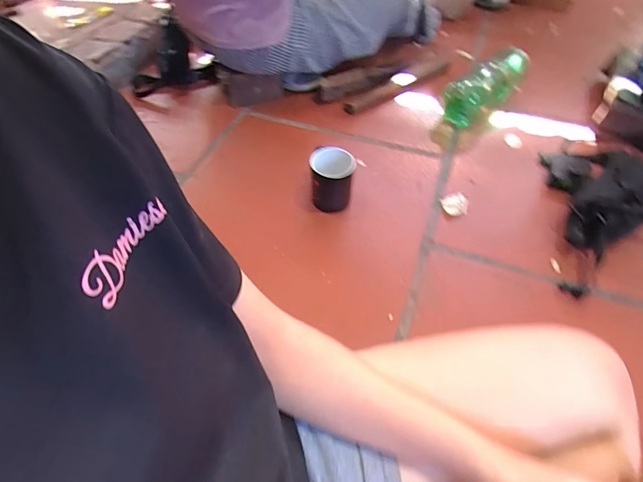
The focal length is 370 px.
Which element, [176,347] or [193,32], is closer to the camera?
[176,347]

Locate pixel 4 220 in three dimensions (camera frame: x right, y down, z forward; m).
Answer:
(-0.135, -0.009, 0.159)

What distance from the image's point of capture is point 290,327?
342 millimetres

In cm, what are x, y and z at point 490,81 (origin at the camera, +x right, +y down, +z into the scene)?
(45.7, -43.2, 100.4)

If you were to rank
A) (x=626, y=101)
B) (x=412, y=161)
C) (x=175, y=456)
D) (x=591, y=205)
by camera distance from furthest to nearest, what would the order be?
1. (x=626, y=101)
2. (x=412, y=161)
3. (x=591, y=205)
4. (x=175, y=456)

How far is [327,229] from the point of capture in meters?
0.698

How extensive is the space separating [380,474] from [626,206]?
65.7 cm

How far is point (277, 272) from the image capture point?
63.5 centimetres

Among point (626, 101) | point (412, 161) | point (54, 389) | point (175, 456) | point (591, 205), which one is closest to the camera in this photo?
point (54, 389)

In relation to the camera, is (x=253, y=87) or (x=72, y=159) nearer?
(x=72, y=159)

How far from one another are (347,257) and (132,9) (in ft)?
3.878

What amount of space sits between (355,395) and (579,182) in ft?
2.404

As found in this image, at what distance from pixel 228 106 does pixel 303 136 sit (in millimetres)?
224

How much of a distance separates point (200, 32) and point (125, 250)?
34.26 inches

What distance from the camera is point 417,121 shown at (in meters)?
0.955

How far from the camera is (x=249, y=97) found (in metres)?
0.984

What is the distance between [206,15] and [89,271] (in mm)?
856

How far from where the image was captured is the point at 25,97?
176mm

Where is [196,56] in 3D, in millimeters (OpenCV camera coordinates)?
(-369, -546, 1097)

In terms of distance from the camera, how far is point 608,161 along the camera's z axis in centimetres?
82.0

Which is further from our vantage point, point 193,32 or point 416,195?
point 193,32

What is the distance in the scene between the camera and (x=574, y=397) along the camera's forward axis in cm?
37.0

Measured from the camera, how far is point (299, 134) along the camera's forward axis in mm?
901
